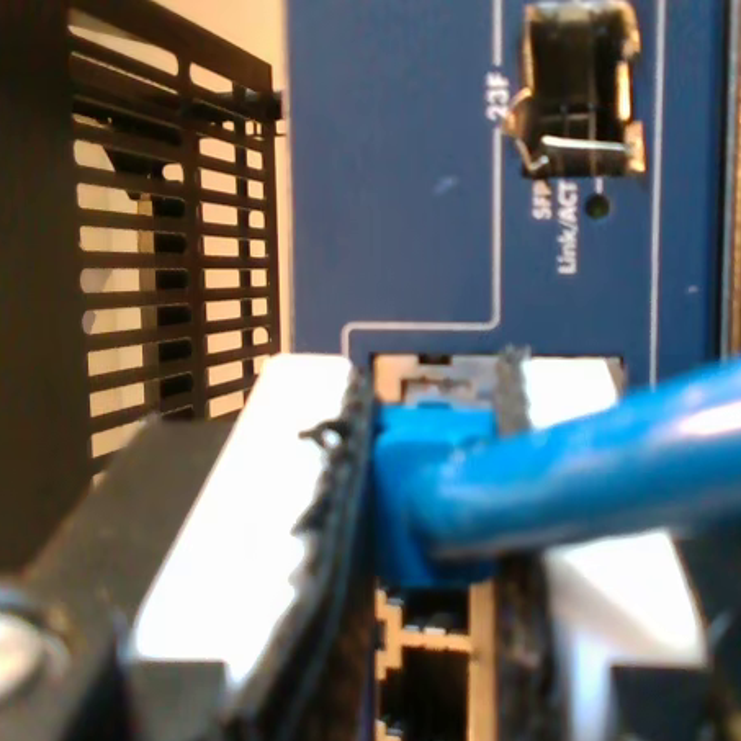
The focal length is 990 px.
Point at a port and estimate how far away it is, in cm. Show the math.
Pixel: (574, 126)
Edges: (521, 91), (632, 87)
Size in the image = sqrt((632 - 521)^2 + (91 - 87)^2) = 111 px
Real size: about 1.0 cm
Depth = focal length * real size / size in the image = 990 * 1.0 / 111 = 8.9 cm
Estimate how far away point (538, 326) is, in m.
0.098
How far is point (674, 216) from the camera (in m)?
0.094
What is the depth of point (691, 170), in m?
0.094
